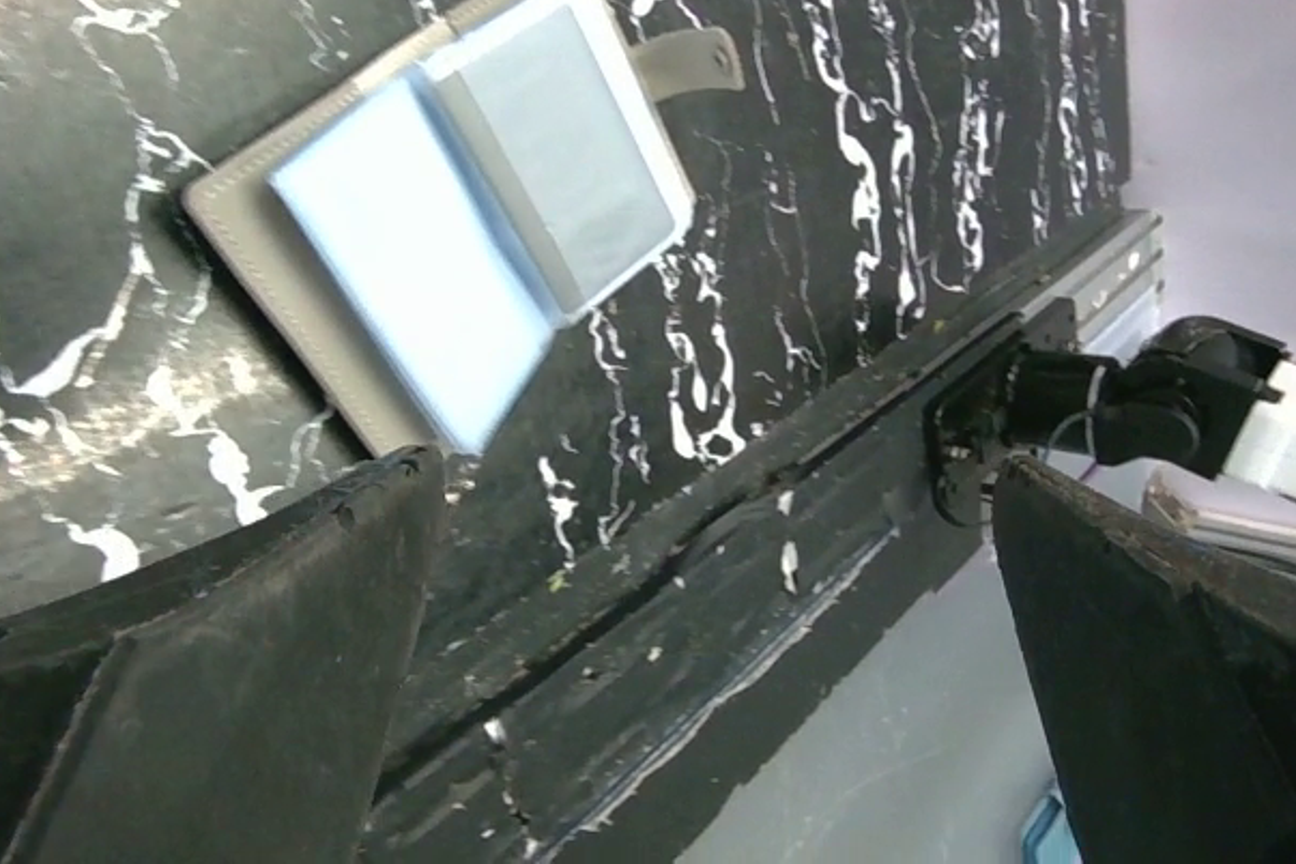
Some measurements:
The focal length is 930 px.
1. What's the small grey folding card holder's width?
99 millimetres
